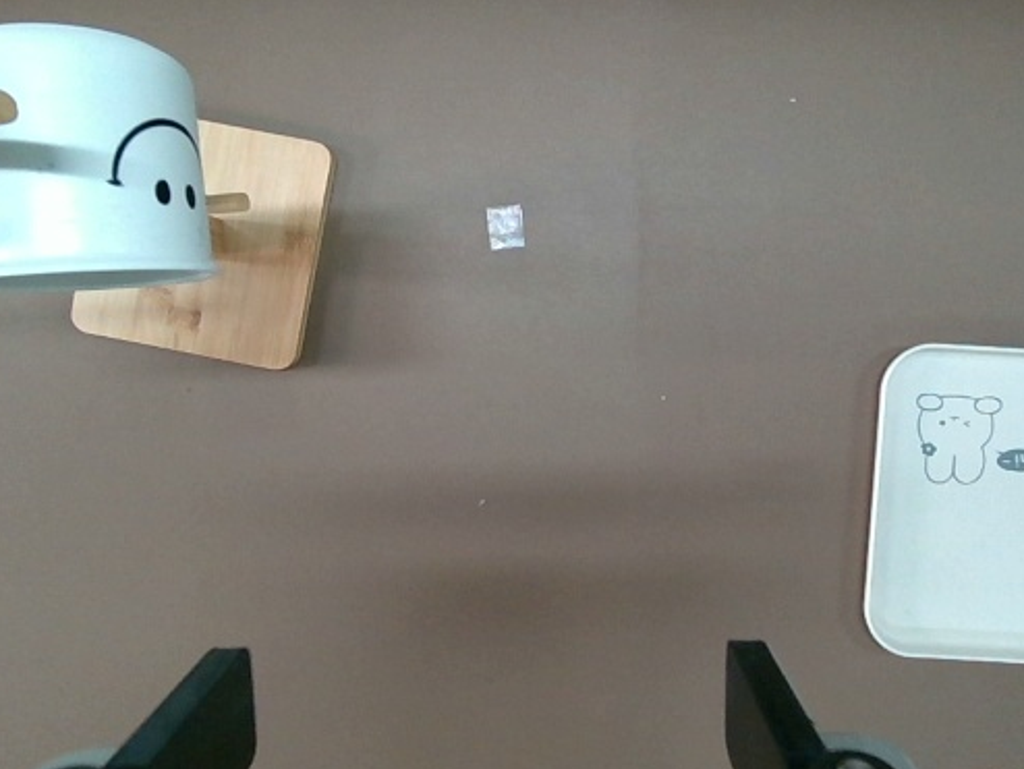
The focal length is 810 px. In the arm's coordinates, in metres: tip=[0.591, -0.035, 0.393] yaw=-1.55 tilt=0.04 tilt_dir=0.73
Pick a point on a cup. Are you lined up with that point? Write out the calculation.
Cup: at (71, 195)
Spot straight below the gripper: (547, 416)
Offset right in the picture ≈ -0.156 m
Offset up in the picture ≈ 0.115 m
Picture right, in the arm's axes = (cos(yaw), sin(yaw)) = (cos(-1.55), sin(-1.55)) = (0.021, -1.000)
Picture up, in the arm's axes = (-sin(yaw), cos(yaw)) = (1.000, 0.021)
Move = offset right × picture right + offset up × picture up = -0.156 × (0.021, -1.000) + 0.115 × (1.000, 0.021) = (0.112, 0.158) m
Target = tip + move = (0.591, -0.035) + (0.112, 0.158) = (0.703, 0.123) m
Length of the move = √(0.112² + 0.158²) = 0.194 m
Lined up (within 0.02 m)? 0.194 ≥ 0.02, so no
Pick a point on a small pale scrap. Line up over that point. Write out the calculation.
Small pale scrap: at (504, 220)
Spot straight below the gripper: (547, 416)
Offset right in the picture ≈ -0.027 m
Offset up in the picture ≈ 0.137 m
Picture right, in the arm's axes = (cos(yaw), sin(yaw)) = (cos(-1.55), sin(-1.55)) = (0.021, -1.000)
Picture up, in the arm's axes = (-sin(yaw), cos(yaw)) = (1.000, 0.021)
Move = offset right × picture right + offset up × picture up = -0.027 × (0.021, -1.000) + 0.137 × (1.000, 0.021) = (0.136, 0.030) m
Target = tip + move = (0.591, -0.035) + (0.136, 0.030) = (0.727, -0.005) m
Length of the move = √(0.136² + 0.030²) = 0.139 m
Lined up already (within 0.02 m)? 0.139 ≥ 0.02, so no
